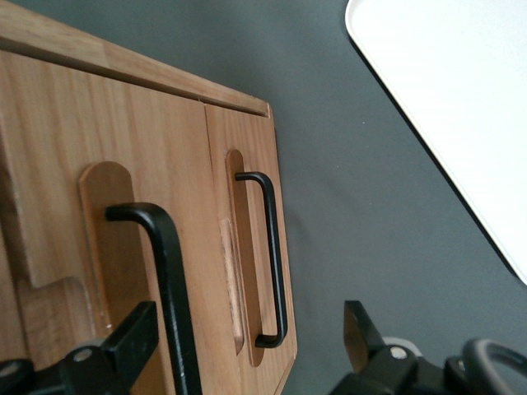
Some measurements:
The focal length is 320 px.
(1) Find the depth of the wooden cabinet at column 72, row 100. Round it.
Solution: 0.14 metres
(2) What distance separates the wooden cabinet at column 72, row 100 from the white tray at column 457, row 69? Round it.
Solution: 0.35 metres
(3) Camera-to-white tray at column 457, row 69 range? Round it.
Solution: 0.32 metres
